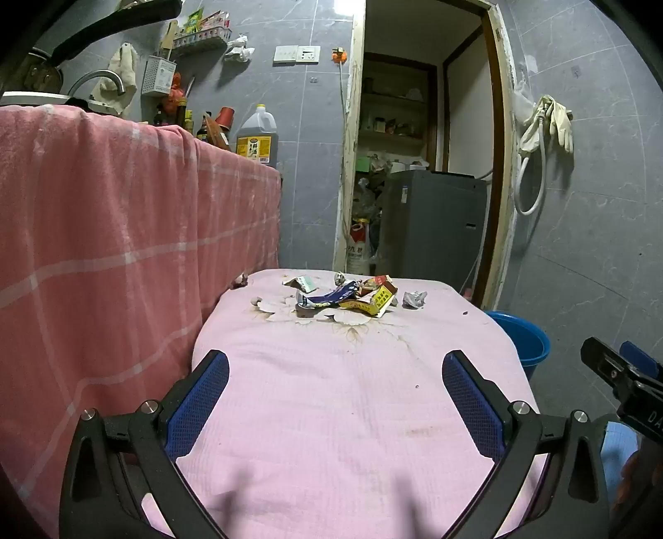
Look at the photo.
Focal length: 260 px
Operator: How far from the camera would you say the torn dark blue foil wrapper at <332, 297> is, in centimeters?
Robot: 41.1 cm from the camera.
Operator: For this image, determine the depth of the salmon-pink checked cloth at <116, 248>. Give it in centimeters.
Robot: 15.2 cm, roughly.
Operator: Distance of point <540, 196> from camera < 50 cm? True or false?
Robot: false
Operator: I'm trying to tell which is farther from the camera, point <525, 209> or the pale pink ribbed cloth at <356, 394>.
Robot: I'd go with point <525, 209>.
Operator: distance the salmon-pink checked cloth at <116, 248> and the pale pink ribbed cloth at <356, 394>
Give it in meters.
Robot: Roughly 0.250 m.
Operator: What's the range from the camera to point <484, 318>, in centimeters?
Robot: The camera is 37.5 cm from point <484, 318>.
